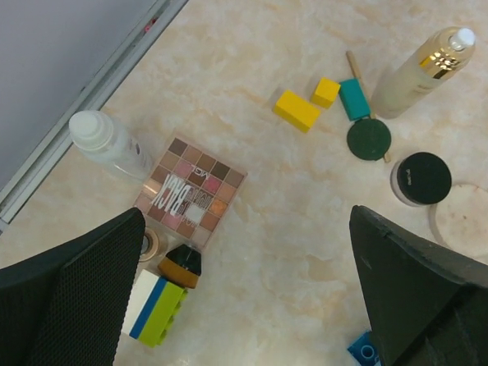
Input: If a torch held at the camera lights two identical objects, which ends up lit more strongly, the white bottle at 103,140 or the black round compact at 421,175?
Output: the white bottle
Input: Treating the image as a 2D array with row 0 at the bottom, is the black round compact in a lower-numbered row than the teal block at 352,97?
Output: yes
Input: Would you agree or disagree that, from the camera's view, the black round compact is not on the gripper's right?
Output: disagree
Input: Would moving the black round compact rightward in the camera view bring it horizontally closer to the white bottle at 103,140?
Output: no
Input: Sweeping your eyes across from the left edge, would the white bottle at 103,140 be seen after or before the midpoint?
Output: before
Input: With only the camera's flash lighting them and equally reflective surfaces, which should I tell someone will look brighter, the white bottle at 103,140 or the black round compact?
Output: the white bottle
